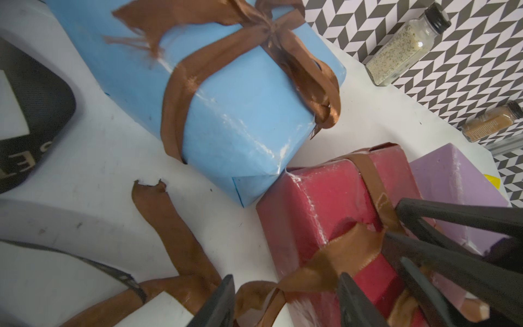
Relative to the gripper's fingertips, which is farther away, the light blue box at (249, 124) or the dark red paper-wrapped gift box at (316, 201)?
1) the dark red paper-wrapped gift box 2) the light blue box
2) the light blue box
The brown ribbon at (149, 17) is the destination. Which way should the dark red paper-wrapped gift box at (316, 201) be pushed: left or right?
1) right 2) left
2) left
